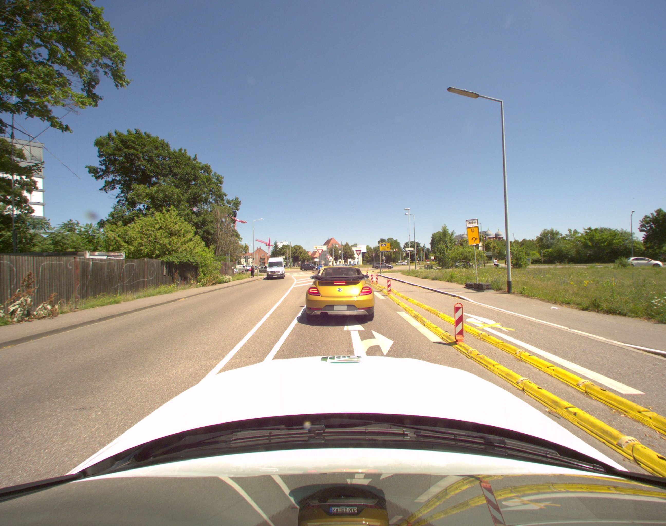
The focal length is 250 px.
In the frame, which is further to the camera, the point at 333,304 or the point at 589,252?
the point at 589,252

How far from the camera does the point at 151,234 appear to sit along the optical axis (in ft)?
64.4

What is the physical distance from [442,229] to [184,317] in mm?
33203

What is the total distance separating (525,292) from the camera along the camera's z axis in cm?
1002

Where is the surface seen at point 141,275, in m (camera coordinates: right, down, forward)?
(-10.59, 0.75, 13.48)

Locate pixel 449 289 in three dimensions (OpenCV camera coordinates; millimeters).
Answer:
(5911, 1426, 13134)

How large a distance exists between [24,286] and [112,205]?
60.1 feet

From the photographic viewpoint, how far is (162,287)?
48.3 ft

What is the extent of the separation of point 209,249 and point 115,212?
8367mm

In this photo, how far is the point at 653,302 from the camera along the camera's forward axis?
246 inches

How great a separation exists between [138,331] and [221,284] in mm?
15129

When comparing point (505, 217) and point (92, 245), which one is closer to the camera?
point (505, 217)

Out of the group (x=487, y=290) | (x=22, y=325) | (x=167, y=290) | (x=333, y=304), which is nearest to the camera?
(x=333, y=304)

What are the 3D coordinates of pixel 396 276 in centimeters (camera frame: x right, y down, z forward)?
(596, 154, 2518)

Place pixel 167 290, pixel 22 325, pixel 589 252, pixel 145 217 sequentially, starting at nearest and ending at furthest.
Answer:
pixel 22 325 < pixel 167 290 < pixel 145 217 < pixel 589 252

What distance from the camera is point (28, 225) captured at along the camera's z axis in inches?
983

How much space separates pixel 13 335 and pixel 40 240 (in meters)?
24.9

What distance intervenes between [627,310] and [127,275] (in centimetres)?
1893

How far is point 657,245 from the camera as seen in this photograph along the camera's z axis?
48.0 meters

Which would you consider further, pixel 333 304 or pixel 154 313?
pixel 154 313

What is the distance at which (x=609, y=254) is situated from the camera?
5510 centimetres

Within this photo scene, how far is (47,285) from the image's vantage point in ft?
28.6

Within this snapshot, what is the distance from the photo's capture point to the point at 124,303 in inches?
434
